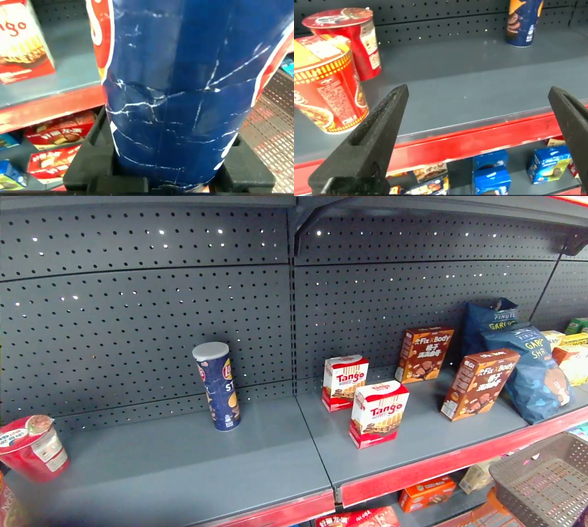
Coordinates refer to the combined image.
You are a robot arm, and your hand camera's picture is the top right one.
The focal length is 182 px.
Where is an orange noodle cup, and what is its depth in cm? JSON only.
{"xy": [323, 82], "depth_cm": 18.1}
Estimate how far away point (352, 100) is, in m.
0.22
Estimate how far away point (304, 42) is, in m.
0.21
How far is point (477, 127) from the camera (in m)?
0.24
